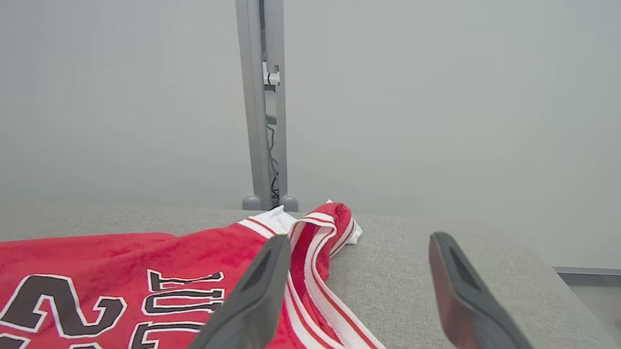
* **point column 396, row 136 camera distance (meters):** 0.686
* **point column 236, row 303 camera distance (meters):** 0.080
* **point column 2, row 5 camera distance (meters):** 0.622
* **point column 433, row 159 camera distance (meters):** 0.701
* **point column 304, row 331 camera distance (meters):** 0.247
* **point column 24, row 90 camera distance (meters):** 0.684
